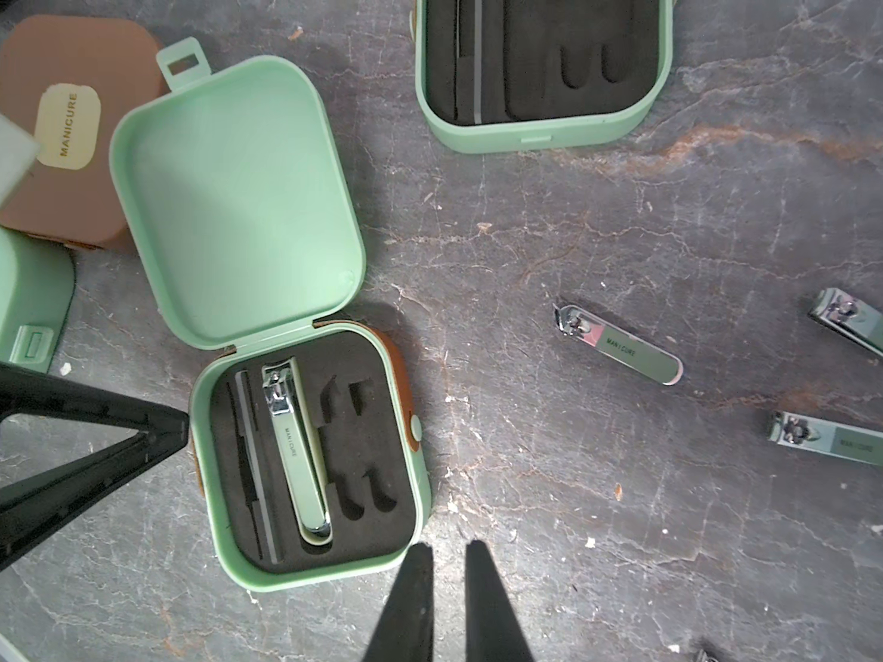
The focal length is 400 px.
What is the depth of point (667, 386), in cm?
18.1
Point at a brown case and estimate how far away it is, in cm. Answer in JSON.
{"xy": [72, 130], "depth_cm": 20.9}
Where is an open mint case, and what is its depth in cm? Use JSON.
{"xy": [315, 457], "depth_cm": 20.1}
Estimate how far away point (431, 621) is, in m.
0.078
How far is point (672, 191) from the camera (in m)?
0.183
